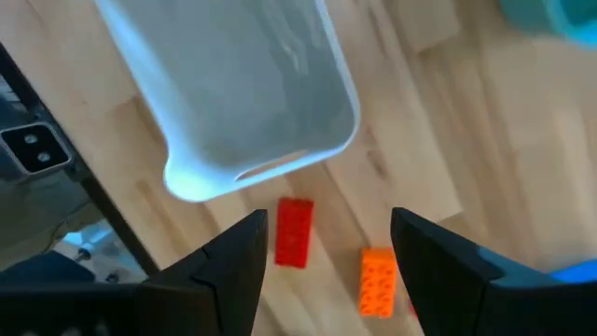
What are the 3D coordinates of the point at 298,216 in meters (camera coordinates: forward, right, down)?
(0.278, -0.004, 0.043)

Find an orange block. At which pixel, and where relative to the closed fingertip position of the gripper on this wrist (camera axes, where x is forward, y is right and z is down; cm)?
[379,278], offset (17.0, 5.9, 8.2)

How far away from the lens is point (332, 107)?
0.251 meters

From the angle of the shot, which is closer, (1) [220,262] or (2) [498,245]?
(1) [220,262]

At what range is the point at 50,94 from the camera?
0.286 metres

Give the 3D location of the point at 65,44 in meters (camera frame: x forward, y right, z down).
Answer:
(0.268, -0.213, -0.112)

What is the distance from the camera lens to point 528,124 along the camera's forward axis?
0.239 m

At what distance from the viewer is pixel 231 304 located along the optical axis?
69 mm

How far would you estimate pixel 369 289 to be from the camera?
0.283 metres

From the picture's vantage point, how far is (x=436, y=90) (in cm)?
24.0

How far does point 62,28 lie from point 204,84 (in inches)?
5.40

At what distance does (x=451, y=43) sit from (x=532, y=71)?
0.211 ft

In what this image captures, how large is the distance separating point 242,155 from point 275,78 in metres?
0.075

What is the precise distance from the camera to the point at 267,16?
236 millimetres

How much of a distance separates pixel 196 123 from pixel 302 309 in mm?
223

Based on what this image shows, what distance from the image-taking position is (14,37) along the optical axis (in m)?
0.272

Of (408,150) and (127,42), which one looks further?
(408,150)

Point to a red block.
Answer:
(294, 231)

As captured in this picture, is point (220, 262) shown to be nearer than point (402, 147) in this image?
Yes
